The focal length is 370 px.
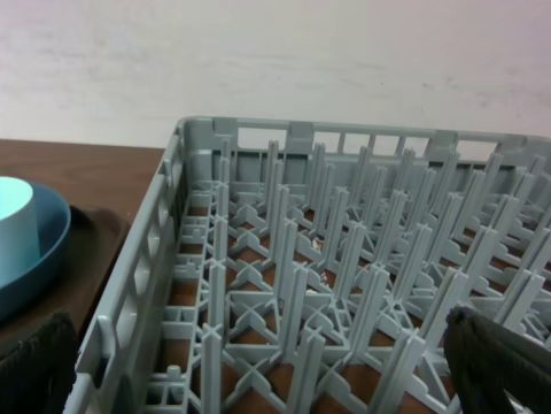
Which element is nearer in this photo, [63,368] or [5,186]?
[63,368]

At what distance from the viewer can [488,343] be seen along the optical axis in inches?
3.18

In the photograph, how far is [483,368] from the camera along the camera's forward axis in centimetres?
8.3

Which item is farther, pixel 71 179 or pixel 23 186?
pixel 71 179

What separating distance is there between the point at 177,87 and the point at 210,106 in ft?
0.18

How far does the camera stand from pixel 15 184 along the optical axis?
293mm

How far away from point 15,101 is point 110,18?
0.21 metres

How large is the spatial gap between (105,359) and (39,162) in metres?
0.49

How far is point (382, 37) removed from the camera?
21.03 inches

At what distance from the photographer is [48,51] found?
51.7 cm

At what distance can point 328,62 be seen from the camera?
54.8 centimetres

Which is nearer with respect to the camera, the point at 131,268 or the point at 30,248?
the point at 131,268

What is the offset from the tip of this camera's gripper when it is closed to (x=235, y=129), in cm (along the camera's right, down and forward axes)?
(-2.7, -10.0, 21.7)

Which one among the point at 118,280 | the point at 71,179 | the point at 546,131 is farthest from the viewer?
the point at 546,131

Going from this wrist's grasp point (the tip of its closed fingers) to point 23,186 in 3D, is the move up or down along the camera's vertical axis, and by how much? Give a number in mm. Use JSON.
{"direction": "up", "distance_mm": 51}

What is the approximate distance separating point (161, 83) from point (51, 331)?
529mm

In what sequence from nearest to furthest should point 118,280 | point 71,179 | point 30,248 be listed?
1. point 118,280
2. point 30,248
3. point 71,179

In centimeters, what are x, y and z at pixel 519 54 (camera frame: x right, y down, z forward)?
(35.2, -22.0, 55.5)

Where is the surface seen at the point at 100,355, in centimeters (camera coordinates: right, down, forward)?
(-6.4, 5.4, 13.1)

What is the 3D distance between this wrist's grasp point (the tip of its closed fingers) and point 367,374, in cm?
17.0

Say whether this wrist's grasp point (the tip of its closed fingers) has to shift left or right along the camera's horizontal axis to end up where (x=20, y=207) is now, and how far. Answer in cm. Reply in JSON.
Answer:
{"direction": "left", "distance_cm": 18.5}

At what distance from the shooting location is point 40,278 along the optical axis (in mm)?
297

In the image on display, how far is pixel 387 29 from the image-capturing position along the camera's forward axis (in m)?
0.53

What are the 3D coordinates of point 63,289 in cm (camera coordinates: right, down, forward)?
(-18.9, 7.3, 32.0)

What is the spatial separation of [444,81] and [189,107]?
1.269ft

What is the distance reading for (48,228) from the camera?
1.101 feet

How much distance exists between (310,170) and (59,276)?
0.25m
